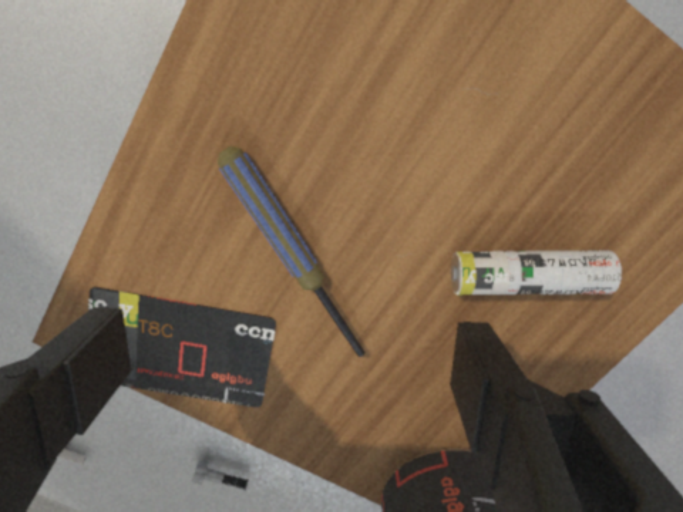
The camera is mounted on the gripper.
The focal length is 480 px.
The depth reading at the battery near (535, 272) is 19.4 cm.
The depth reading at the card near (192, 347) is 22.8 cm.
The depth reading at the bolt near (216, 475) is 25.4 cm.
